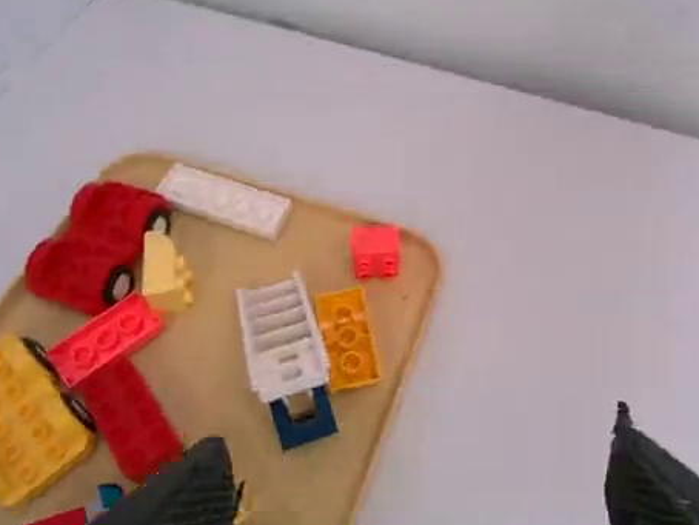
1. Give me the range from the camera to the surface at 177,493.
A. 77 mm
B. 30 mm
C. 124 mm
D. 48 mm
A
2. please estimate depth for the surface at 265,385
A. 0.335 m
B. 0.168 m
A
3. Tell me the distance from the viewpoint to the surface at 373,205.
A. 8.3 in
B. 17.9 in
B
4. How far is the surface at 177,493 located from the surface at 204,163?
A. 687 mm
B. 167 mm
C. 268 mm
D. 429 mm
D
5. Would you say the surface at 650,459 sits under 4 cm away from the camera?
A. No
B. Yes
A
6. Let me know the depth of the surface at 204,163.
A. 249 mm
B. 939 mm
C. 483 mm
C
